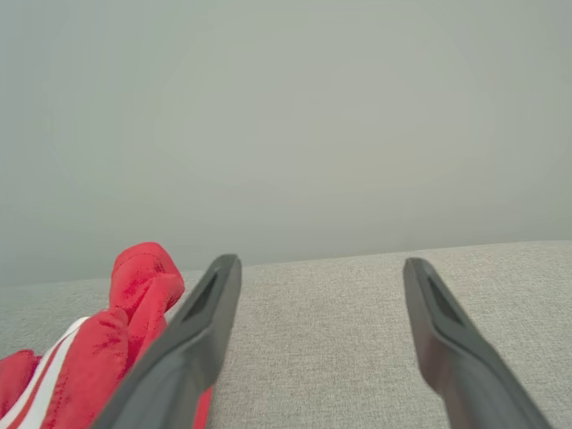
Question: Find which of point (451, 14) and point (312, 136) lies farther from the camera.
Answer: point (312, 136)

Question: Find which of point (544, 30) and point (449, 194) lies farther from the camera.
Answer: point (449, 194)

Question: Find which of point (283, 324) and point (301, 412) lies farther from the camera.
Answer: point (283, 324)

